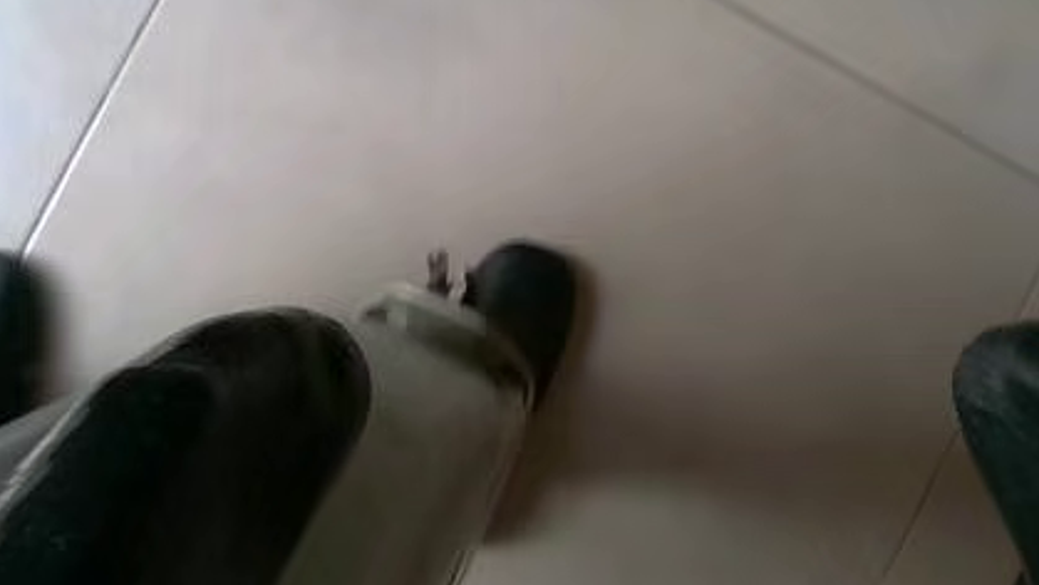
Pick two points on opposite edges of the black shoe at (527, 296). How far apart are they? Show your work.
Real size ≈ 7.3 cm
Opposite edges: (494, 250), (563, 347)
Apparent size = √((563 − 494)² + (347 − 250)²) = 119 px
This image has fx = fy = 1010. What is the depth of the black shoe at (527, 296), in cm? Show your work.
Distance = focal length × real size ÷ apparent size = 1010 × 7.3 ÷ 119 = 62.0 cm
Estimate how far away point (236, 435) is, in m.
0.08
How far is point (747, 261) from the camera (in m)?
0.64
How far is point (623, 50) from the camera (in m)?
0.63
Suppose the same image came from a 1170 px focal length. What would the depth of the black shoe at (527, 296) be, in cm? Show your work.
Distance = focal length × real size ÷ apparent size = 1170 × 7.3 ÷ 119 = 71.8 cm
